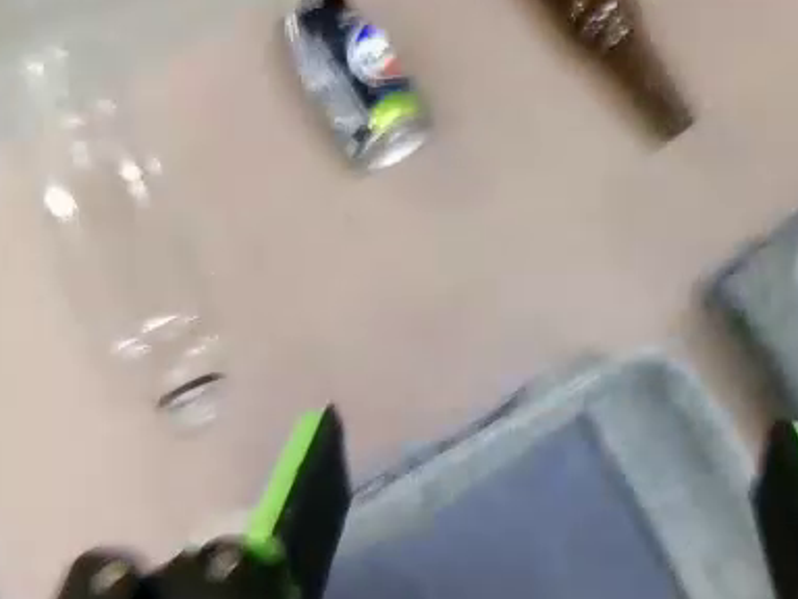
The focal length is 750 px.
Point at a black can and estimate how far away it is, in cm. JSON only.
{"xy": [358, 82], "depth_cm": 43.5}
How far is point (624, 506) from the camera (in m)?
0.420
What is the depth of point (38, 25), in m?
1.293
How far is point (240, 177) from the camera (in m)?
0.458
